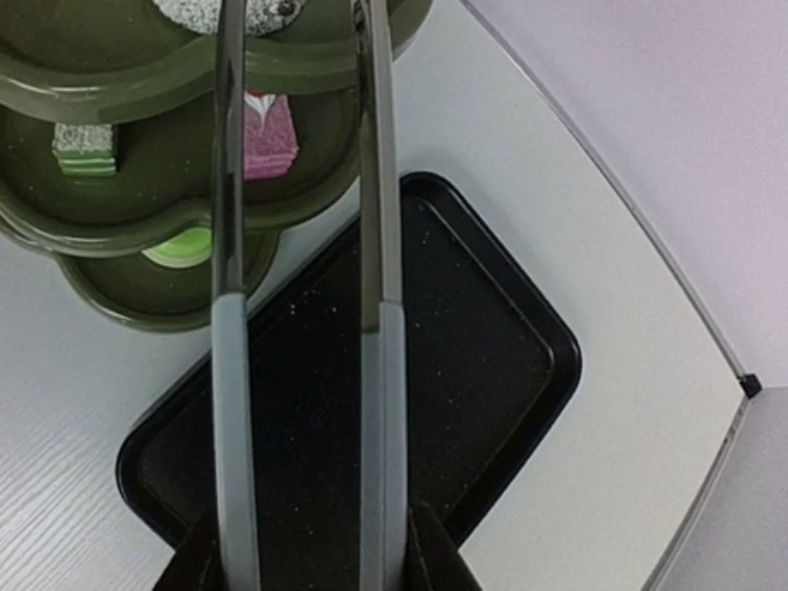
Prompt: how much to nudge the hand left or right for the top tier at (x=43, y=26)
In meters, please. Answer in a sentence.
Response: Relative to the jaws, the side-to-side position of the top tier at (x=43, y=26) is 0.089 meters left.

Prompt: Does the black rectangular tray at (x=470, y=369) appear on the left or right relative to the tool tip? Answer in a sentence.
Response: For alignment with the black rectangular tray at (x=470, y=369), the direction of travel is right.

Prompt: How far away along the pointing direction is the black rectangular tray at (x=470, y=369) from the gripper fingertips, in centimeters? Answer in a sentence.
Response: Along the gripper's pointing direction, the black rectangular tray at (x=470, y=369) lies ahead of the fingertips by 30.6 centimeters.

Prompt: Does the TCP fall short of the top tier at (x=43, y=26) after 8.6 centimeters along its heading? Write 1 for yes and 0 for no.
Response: 1

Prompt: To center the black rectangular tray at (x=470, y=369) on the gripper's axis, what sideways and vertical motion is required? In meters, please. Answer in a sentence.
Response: To line the gripper up with the black rectangular tray at (x=470, y=369) in its own frame, it should move 0.128 meters right and 0.220 meters down.

